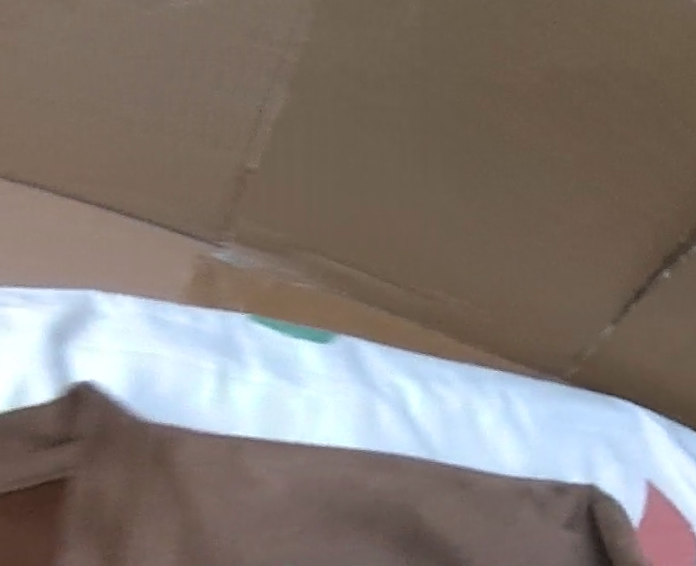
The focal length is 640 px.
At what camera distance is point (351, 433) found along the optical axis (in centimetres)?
24.0

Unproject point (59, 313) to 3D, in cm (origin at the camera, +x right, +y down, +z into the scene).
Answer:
(-10.8, 0.7, 22.5)

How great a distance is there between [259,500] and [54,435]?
0.07 metres

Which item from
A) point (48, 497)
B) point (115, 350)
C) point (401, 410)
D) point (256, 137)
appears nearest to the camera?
point (48, 497)

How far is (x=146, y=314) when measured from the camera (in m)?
0.25

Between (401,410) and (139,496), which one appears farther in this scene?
(401,410)

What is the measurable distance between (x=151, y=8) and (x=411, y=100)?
123 millimetres

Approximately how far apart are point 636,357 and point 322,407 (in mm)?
200

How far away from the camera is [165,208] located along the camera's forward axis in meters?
0.32

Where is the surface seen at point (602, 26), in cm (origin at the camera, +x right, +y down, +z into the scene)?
(10.6, -11.5, 24.3)

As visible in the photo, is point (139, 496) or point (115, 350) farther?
point (115, 350)

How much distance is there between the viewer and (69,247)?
0.29 meters

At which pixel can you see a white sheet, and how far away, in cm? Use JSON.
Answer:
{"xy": [413, 400], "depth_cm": 27.1}

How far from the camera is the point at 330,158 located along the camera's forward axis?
0.30 metres

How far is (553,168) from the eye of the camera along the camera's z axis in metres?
0.28

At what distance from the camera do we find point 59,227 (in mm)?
298

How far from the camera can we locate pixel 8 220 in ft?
0.95

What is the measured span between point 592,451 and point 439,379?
8.9cm
